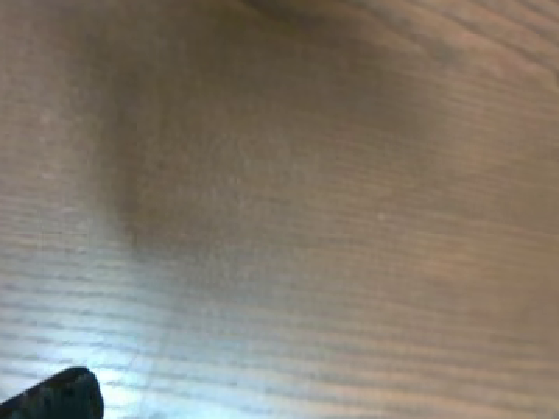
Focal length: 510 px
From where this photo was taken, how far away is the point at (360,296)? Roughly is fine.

Approximately 24 centimetres

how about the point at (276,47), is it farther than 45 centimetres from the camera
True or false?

False

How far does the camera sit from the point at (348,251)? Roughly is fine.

Approximately 24 centimetres

